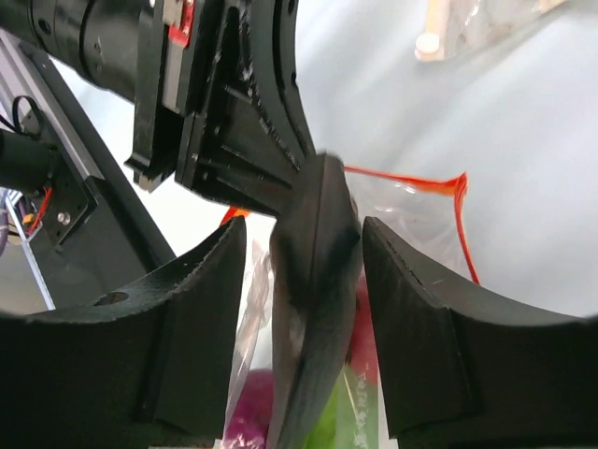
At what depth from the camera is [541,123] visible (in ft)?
0.882

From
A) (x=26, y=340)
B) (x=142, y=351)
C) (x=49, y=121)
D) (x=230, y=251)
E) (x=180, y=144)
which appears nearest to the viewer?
(x=26, y=340)

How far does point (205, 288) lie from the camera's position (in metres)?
0.095

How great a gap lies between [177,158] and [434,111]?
0.221 m

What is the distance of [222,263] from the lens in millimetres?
113

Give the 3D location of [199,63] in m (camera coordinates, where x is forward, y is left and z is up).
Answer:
(0.148, 0.038, 0.063)

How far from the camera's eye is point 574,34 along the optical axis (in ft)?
0.895

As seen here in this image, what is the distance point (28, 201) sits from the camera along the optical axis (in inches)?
17.22

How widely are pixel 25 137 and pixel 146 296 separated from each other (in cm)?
45.6

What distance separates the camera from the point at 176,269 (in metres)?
0.103

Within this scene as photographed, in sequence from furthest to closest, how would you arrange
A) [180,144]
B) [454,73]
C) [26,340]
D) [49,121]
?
1. [49,121]
2. [454,73]
3. [180,144]
4. [26,340]

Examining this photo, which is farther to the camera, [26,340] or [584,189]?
[584,189]

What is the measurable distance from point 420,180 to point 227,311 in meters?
0.221

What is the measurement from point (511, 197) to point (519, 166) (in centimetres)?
2.5

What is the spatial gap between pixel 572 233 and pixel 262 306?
0.753 feet

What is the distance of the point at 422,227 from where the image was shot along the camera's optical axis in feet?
0.926

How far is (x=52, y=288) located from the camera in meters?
0.403

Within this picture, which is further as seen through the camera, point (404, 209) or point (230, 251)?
point (404, 209)

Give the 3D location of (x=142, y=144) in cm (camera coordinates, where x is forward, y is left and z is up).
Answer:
(17.4, 7.1, 3.6)

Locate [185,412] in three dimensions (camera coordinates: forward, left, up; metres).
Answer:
(0.089, 0.027, -0.047)

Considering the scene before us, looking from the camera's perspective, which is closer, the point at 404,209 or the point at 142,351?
the point at 142,351

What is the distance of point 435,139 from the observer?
0.299 m

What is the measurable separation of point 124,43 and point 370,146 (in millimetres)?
211
